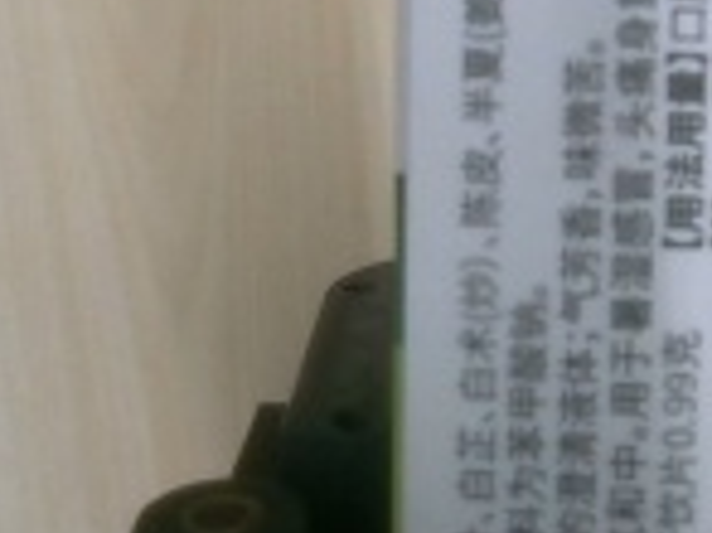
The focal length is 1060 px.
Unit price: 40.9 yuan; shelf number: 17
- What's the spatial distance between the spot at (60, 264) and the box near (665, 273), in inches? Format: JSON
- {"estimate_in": 8.6}
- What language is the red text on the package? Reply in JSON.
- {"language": "Chinese", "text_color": "dark grey or black", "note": "The text is not red."}
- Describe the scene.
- A white package printed with dark Chinese text, turned sideways, fills the right side of the view. To its left is a pale wood-grain surface, with a dark gripper-like part at the bottom.
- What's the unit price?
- The unit price is 40.9 yuan.
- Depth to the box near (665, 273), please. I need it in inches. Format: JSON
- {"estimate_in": 2.4}
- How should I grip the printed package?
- Hold it gently by its sides so the packaging doesn't get crushed.
